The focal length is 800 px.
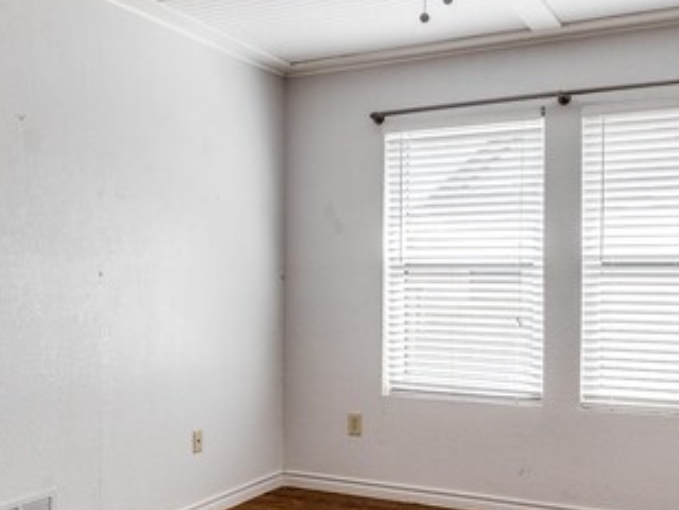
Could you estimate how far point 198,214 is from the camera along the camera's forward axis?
13.2 ft

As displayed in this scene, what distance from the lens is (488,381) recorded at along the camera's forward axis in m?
4.07

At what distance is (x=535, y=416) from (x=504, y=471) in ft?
1.07

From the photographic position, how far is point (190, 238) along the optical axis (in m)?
3.96

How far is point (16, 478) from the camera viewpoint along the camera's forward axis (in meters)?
3.05

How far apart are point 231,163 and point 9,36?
1.41 metres

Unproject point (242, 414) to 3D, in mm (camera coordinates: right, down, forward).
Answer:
(-508, 848, 4297)

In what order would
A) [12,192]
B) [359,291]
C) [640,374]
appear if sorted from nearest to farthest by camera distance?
[12,192]
[640,374]
[359,291]

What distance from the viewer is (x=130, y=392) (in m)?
3.58

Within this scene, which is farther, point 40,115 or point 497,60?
point 497,60

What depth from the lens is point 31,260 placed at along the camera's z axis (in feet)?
10.2

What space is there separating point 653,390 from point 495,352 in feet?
2.58

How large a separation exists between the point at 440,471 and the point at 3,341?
89.0 inches

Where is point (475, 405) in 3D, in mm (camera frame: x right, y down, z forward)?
(701, 770, 4075)

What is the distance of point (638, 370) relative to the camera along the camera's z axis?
12.1 ft

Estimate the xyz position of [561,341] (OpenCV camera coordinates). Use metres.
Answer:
(1.08, 0.42, 3.86)

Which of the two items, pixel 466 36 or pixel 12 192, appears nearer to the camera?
pixel 12 192

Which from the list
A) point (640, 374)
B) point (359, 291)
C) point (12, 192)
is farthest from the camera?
point (359, 291)

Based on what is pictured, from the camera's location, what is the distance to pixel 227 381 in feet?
13.7

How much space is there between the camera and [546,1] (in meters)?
3.46

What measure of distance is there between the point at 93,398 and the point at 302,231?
1655mm

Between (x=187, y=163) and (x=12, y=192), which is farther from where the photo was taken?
(x=187, y=163)

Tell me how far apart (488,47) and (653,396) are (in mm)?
1896
